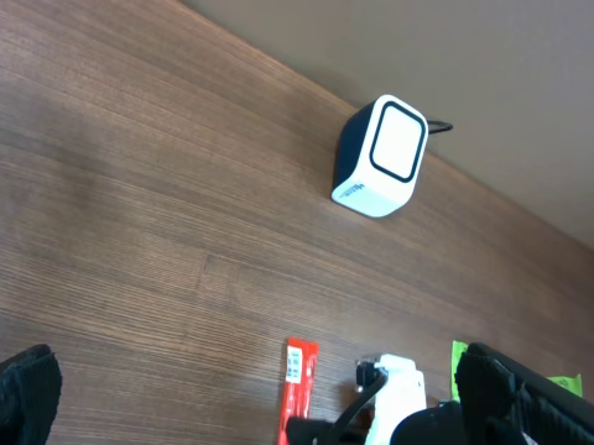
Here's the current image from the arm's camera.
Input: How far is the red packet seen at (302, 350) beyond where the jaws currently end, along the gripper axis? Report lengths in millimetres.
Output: 245 millimetres
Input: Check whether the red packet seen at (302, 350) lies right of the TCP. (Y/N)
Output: Y
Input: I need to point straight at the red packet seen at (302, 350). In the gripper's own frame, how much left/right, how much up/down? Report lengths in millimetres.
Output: right 44 millimetres; down 229 millimetres
